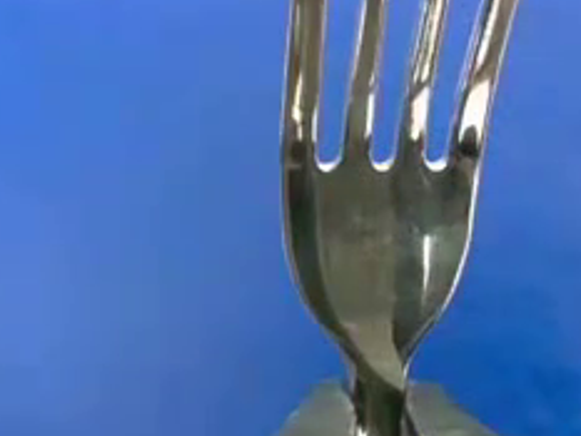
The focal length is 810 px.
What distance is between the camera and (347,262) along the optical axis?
0.11 metres

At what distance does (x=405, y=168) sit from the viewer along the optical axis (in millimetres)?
115

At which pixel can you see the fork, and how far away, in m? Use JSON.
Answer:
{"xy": [380, 220], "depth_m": 0.112}

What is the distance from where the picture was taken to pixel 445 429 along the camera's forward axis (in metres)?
0.09

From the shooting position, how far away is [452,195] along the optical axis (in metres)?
0.11

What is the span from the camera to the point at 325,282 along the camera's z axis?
0.11 metres
